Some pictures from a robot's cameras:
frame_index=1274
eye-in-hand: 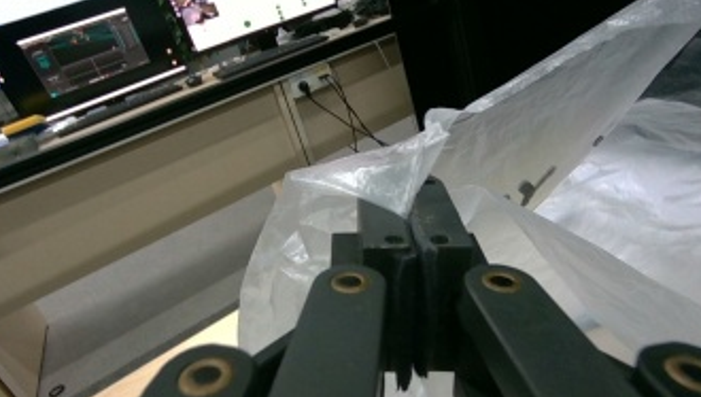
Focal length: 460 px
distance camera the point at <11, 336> 1.64 metres
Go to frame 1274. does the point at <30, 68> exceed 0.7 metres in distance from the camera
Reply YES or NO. YES
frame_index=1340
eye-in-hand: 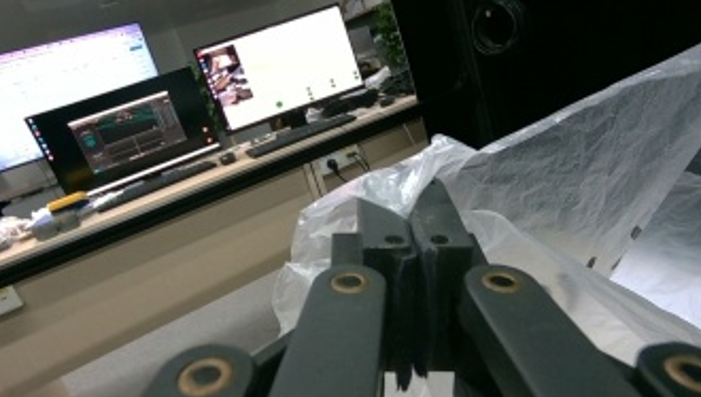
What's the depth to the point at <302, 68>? 1.88 metres
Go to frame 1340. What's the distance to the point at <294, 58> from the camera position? 1.86 metres
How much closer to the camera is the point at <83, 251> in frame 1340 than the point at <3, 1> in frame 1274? 2.70 metres
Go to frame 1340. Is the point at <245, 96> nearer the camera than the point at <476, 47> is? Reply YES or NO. NO
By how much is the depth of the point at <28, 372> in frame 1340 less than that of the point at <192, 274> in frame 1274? 0.64 metres
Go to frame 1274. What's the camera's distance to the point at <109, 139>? 1.11 metres
